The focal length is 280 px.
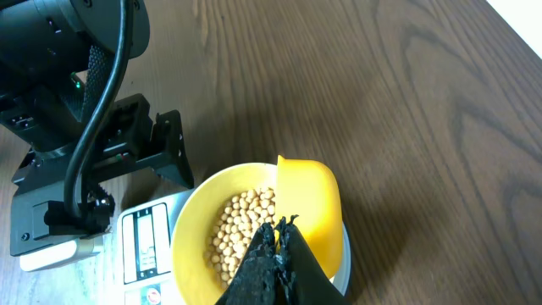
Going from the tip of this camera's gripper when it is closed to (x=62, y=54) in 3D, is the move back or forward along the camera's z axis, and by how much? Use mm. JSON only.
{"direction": "forward", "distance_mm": 47}

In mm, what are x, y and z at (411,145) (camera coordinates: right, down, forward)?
(148, -6, 283)

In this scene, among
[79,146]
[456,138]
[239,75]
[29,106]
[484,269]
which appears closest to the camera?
[79,146]

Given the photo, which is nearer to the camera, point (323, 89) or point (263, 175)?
point (263, 175)

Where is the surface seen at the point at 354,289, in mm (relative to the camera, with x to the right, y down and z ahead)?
(77, 124, 244)

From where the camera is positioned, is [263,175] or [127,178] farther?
[127,178]

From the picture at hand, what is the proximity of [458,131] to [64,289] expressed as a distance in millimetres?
441

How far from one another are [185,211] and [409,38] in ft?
1.053

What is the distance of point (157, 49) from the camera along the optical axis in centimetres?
39.0

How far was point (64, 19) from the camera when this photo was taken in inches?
4.96

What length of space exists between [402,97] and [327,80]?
86 millimetres

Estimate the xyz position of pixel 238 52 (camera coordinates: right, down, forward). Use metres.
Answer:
(-0.040, -0.130, 0.364)

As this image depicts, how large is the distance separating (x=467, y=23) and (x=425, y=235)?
26.0 centimetres

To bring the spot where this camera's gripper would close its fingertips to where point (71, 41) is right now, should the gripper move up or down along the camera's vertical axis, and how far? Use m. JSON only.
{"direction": "up", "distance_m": 0.089}

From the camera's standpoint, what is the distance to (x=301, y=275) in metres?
0.063

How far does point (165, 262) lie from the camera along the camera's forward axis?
26.0 cm

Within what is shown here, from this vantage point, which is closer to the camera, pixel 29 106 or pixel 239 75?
pixel 29 106

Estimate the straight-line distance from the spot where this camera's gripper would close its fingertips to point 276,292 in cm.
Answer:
3.3

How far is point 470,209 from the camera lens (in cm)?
25.3

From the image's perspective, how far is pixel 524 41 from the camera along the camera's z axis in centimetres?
30.5

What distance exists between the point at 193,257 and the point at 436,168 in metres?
0.242

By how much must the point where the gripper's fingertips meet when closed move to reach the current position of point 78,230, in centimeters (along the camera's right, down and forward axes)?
(-11.7, 1.5, 7.4)

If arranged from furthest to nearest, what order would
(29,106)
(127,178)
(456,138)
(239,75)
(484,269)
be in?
(239,75) > (127,178) > (456,138) > (484,269) > (29,106)

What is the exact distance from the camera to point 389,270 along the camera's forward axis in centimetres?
24.5

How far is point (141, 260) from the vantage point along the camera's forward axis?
267 mm

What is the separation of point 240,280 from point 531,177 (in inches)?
12.49

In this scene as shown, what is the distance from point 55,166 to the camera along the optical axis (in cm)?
19.2
